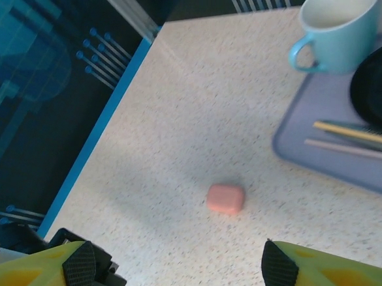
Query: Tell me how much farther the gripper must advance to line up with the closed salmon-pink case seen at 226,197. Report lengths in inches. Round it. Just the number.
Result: 10
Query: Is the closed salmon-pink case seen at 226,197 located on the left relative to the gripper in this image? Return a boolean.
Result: false
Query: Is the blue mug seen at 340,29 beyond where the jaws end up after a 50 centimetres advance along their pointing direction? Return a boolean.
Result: false
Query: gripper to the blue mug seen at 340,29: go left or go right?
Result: right
